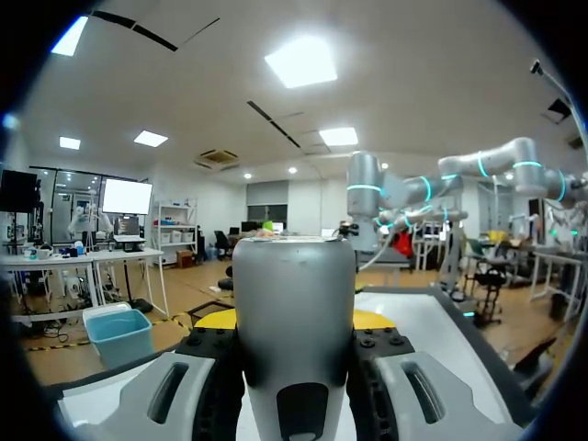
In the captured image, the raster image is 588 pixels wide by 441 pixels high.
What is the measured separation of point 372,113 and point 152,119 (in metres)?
3.317

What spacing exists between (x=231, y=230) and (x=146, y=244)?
9.062 ft

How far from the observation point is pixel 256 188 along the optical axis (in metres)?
5.803

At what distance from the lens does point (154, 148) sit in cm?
298.1

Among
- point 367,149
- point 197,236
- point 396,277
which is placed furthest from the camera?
point 197,236

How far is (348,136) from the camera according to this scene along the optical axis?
3.057 metres

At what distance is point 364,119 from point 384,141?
0.852m

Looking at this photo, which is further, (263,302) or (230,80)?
(230,80)

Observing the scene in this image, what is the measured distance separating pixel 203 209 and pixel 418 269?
5.831 meters

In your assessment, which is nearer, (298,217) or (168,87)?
(168,87)

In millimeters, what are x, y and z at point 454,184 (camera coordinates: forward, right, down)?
(585, 628, -173)

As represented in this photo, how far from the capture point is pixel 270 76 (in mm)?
1647

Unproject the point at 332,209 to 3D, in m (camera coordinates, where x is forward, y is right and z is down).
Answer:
(5.055, 0.882, -0.451)

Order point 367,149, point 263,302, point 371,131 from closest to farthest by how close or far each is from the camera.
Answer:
point 263,302, point 371,131, point 367,149

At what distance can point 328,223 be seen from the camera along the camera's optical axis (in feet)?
16.641

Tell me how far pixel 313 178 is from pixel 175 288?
4.260 metres

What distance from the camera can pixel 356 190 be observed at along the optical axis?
1.682 feet

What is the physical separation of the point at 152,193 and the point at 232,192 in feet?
8.619

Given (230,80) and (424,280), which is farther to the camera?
(424,280)

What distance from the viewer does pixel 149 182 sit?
375.0 centimetres

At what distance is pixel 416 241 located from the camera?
404.5 cm

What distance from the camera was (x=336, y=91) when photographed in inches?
74.62

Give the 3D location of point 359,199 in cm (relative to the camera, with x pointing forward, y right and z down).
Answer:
(50.5, 16.5, -7.4)
